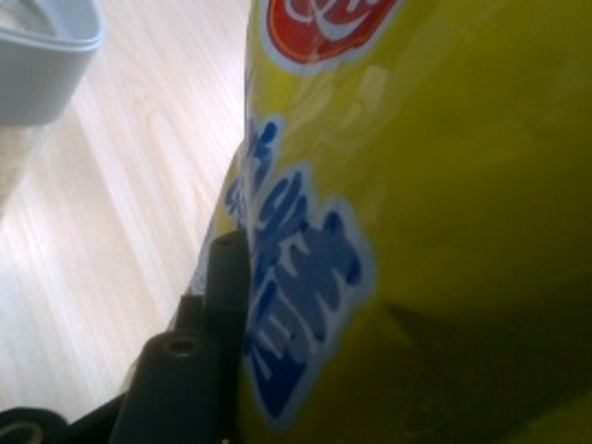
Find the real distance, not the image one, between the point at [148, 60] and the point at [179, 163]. 9.8cm
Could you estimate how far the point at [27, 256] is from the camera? It's 19.5cm away.
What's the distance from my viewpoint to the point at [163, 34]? 38.5cm, roughly.
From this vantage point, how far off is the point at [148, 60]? About 34.7cm from the camera.
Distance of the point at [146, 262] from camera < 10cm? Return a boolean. False
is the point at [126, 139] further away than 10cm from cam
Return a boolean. True
